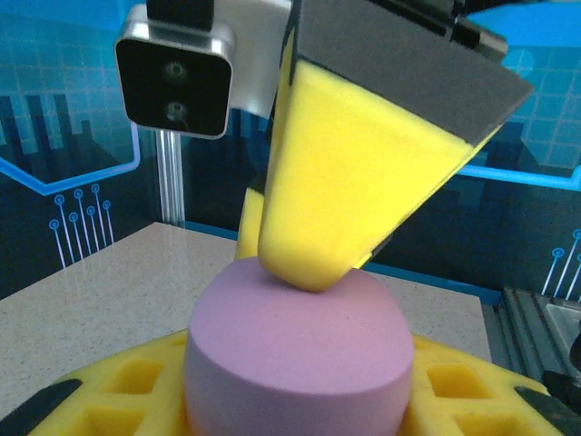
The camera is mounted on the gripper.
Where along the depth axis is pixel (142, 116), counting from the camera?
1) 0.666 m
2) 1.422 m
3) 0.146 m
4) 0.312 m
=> 3) 0.146 m
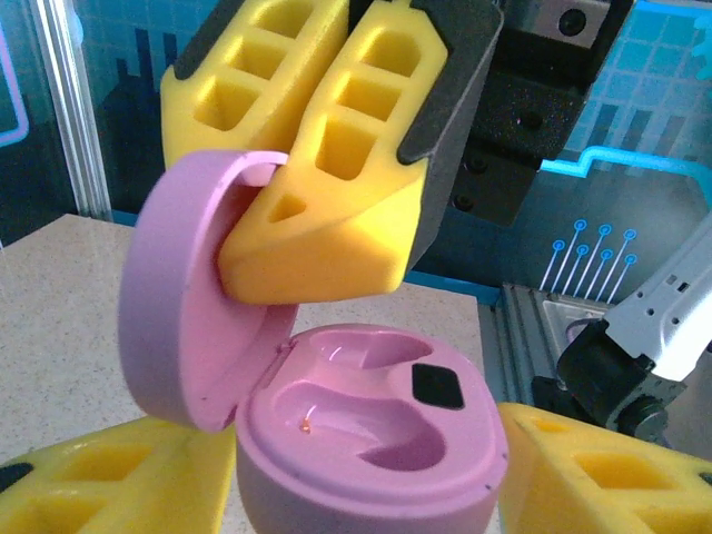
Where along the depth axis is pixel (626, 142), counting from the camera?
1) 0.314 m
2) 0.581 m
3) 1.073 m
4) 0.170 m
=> 2) 0.581 m
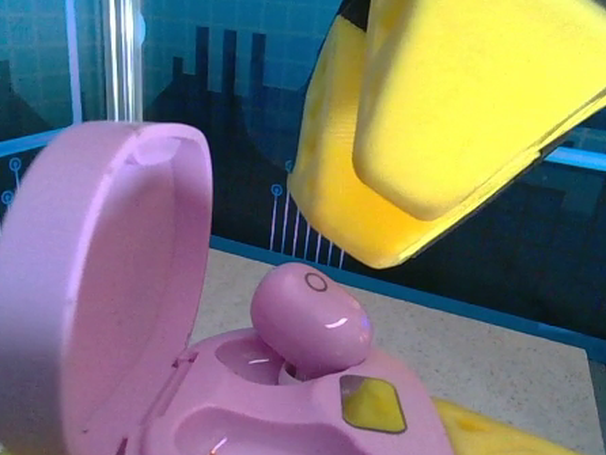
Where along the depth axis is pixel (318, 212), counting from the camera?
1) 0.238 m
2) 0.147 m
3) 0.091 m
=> 3) 0.091 m
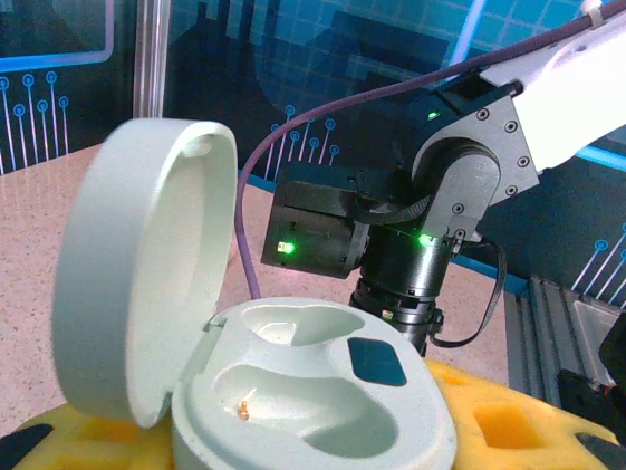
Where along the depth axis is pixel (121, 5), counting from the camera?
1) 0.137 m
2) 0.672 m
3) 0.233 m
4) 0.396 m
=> 2) 0.672 m
